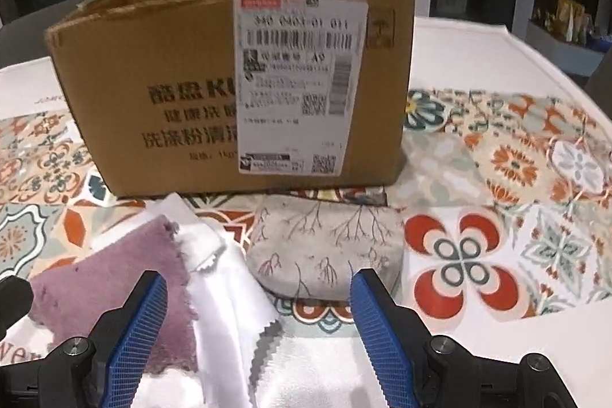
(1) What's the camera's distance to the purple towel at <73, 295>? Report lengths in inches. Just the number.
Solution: 7.2
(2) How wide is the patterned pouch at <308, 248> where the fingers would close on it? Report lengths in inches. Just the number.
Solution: 3.5
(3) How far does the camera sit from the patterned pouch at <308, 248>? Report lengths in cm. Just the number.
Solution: 20.1
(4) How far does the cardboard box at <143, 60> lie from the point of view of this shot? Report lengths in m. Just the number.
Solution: 0.195
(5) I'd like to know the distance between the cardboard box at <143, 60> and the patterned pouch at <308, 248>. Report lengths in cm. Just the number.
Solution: 14.9
